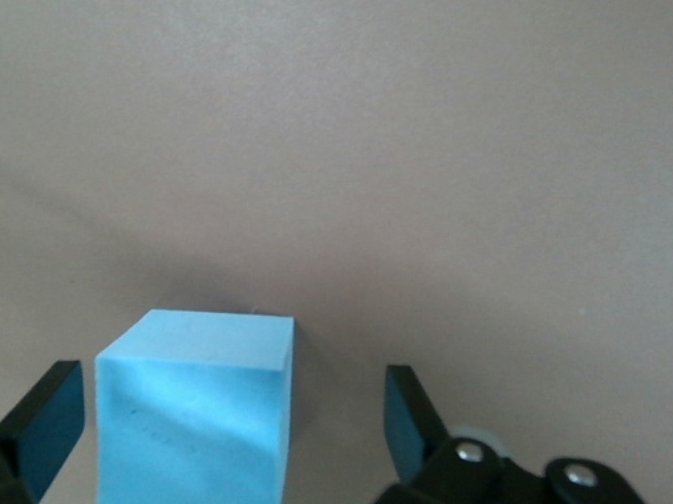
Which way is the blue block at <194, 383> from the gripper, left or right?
left

